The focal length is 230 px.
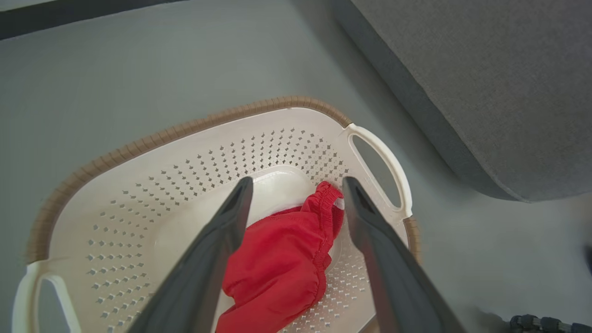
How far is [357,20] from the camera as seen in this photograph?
0.393 metres

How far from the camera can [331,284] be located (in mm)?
285

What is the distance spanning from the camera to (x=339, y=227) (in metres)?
0.313

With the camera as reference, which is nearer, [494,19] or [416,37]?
[494,19]

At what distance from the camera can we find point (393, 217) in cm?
24.0

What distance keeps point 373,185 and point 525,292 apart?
17.63 inches

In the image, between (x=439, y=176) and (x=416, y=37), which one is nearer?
(x=416, y=37)

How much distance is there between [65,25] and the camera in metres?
0.335

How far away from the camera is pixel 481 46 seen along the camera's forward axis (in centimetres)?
26.7

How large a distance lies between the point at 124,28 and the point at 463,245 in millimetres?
726

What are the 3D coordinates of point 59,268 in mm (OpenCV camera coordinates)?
(-174, 66, 149)

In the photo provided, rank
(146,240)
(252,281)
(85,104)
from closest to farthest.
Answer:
(252,281), (146,240), (85,104)

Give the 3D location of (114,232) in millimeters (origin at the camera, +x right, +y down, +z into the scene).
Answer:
(-181, 55, 211)

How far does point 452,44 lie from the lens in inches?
11.48

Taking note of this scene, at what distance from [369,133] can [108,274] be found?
28.8 centimetres

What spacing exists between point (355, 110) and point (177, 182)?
13.77 inches

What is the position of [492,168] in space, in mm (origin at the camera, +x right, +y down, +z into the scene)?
(292, -13, 324)

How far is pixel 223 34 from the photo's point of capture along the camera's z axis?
1.368 feet

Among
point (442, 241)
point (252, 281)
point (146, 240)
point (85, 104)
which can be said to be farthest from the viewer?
point (442, 241)

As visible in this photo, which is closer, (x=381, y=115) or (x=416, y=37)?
(x=416, y=37)

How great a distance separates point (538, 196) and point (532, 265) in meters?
0.242

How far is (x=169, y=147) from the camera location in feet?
0.674

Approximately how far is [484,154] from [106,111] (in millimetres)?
571
